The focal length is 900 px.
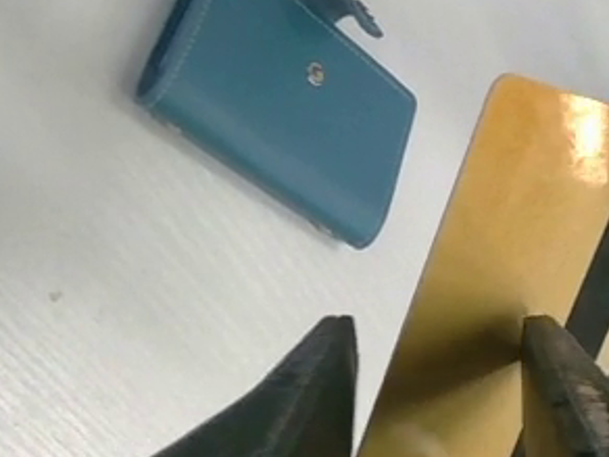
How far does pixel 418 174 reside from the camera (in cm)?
39.7

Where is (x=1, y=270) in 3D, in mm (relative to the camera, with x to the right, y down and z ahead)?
(-86, 12, 279)

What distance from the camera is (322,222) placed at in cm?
34.5

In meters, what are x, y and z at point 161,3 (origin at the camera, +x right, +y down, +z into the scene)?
(-0.049, -0.079, 0.326)

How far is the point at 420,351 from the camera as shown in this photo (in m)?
0.136

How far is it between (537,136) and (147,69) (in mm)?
207

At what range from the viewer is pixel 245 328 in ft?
1.082

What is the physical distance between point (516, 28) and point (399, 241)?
152 mm

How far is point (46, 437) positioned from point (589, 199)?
196 millimetres

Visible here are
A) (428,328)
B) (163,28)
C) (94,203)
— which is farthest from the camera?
(163,28)

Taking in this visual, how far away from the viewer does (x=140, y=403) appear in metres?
0.300

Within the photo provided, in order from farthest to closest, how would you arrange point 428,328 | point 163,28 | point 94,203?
point 163,28 > point 94,203 > point 428,328

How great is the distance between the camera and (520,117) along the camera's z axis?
128mm

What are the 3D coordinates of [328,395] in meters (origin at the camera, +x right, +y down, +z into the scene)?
(0.003, 0.019, 0.105)

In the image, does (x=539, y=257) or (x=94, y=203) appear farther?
(x=94, y=203)

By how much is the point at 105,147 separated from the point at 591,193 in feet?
0.651

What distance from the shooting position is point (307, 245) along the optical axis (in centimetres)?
35.3

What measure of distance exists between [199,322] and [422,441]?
182 mm

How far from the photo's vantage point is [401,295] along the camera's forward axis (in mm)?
381

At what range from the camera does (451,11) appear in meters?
0.429

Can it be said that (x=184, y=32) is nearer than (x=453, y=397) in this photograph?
No
